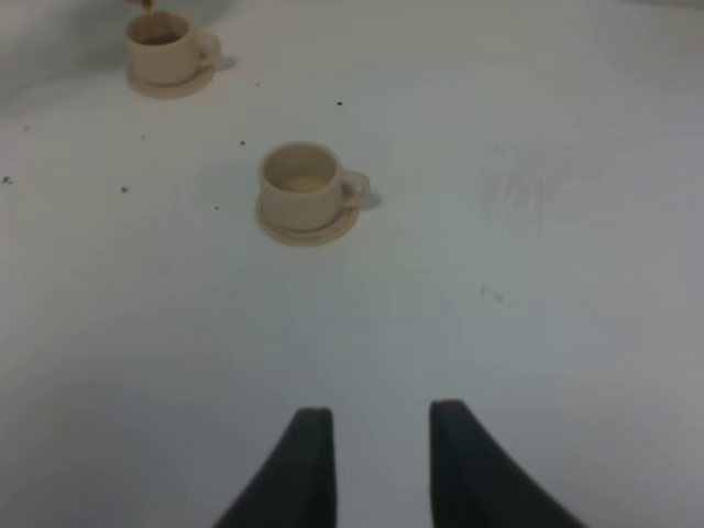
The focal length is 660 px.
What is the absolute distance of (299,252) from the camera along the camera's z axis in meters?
0.455

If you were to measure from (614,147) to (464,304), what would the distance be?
19.9cm

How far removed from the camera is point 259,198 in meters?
0.487

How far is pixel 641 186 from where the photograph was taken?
0.491m

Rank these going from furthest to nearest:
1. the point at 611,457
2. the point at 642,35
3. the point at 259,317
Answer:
the point at 642,35 → the point at 259,317 → the point at 611,457

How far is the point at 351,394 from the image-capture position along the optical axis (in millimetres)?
385

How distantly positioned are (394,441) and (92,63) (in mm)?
443

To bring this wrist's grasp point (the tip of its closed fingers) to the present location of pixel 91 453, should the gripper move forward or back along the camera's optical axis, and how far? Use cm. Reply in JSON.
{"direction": "back", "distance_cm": 1.9}

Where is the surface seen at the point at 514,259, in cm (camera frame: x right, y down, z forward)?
(11.1, -0.6, 44.9)

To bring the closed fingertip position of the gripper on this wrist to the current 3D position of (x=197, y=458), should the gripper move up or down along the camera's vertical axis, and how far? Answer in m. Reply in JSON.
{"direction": "down", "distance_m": 0.072}

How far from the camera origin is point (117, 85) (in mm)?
577

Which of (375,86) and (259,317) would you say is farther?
(375,86)

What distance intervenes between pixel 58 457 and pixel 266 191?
0.648 feet

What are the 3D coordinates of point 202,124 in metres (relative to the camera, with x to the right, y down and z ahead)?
(-0.120, -0.117, 0.543)

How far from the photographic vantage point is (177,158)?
0.517 metres

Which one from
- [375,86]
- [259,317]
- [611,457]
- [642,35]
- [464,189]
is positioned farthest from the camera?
[642,35]

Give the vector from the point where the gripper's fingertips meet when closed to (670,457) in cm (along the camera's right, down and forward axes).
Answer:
(4.3, -0.2, -2.0)

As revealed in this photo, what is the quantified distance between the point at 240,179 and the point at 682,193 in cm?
32.5

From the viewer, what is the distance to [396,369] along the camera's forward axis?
39.6 cm

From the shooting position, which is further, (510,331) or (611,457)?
(510,331)

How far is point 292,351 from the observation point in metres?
0.404

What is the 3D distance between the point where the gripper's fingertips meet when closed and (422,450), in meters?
0.255

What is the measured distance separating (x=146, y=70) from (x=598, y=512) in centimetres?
47.0

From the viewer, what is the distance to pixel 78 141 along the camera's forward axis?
1.741 ft

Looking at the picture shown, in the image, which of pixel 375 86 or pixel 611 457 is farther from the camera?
pixel 375 86

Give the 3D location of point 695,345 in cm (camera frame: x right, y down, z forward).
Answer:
(20.9, 4.7, 40.4)

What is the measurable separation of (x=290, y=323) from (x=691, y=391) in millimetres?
238
